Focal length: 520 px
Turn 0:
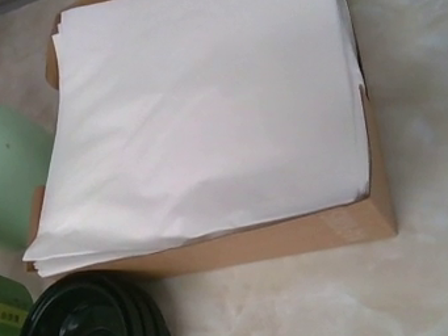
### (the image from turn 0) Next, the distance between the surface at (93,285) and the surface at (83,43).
18 centimetres

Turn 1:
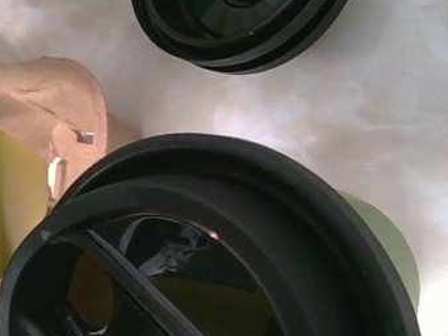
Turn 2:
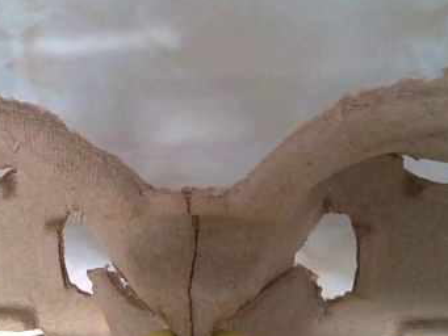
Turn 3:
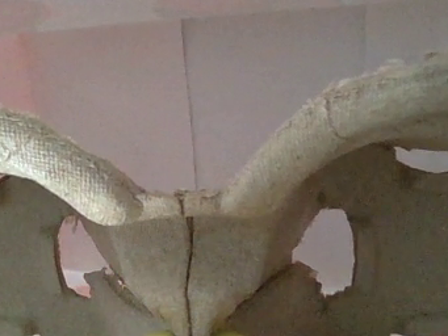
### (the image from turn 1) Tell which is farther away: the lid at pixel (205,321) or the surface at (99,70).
the surface at (99,70)

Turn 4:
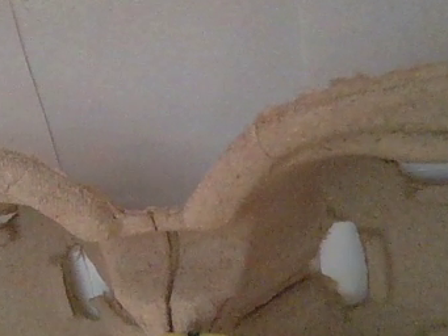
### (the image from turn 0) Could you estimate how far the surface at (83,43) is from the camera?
37 centimetres

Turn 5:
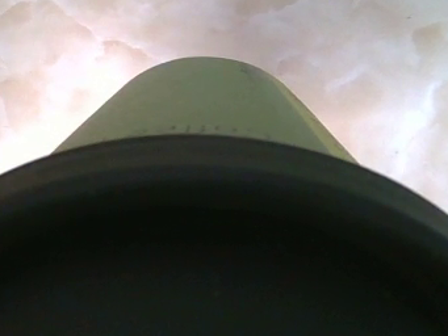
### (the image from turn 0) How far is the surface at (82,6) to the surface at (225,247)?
22 centimetres

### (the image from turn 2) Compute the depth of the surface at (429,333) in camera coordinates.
11 centimetres

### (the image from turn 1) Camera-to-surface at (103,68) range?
25 centimetres

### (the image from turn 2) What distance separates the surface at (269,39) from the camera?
17 centimetres

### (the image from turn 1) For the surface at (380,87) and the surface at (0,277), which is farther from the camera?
the surface at (380,87)

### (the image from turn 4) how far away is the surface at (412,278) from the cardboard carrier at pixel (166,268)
6 centimetres

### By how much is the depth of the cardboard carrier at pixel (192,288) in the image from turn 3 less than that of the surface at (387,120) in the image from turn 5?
13 centimetres

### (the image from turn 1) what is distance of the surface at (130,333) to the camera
10 centimetres

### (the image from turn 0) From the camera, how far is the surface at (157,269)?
30 centimetres

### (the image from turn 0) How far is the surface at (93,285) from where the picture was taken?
29 centimetres

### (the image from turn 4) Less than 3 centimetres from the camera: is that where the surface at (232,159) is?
no

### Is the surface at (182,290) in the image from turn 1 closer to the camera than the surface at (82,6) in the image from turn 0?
yes

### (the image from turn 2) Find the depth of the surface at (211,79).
17 centimetres

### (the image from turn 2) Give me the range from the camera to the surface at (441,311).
11 centimetres

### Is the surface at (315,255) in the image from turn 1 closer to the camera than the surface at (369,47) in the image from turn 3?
yes

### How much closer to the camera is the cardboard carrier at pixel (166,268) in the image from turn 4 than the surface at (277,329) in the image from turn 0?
18 centimetres

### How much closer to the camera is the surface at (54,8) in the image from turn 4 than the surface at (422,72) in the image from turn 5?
9 centimetres

